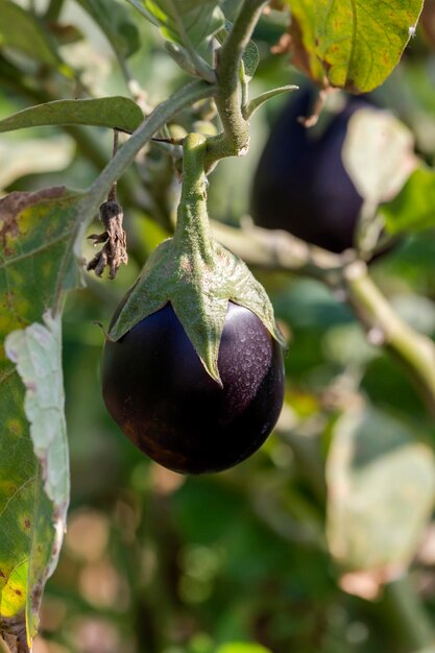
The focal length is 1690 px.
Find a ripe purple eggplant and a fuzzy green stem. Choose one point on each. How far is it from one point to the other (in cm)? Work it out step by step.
Ripe purple eggplant: pixel (191, 395), depth ~ 74.5 cm
Fuzzy green stem: pixel (194, 200), depth ~ 73.8 cm
Difference in the image plane ~ 8.5 cm
Depth difference = 74.5 - 73.8 = 0.7 cm
Total distance = sqrt(difference in the image plane**2 + depth difference**2) = sqrt(8.5**2 + 0.7**2) = 8.5 cm
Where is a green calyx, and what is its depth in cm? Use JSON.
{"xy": [194, 273], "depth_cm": 75.0}
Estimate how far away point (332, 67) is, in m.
0.846
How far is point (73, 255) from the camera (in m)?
0.698
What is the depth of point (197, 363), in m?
0.743
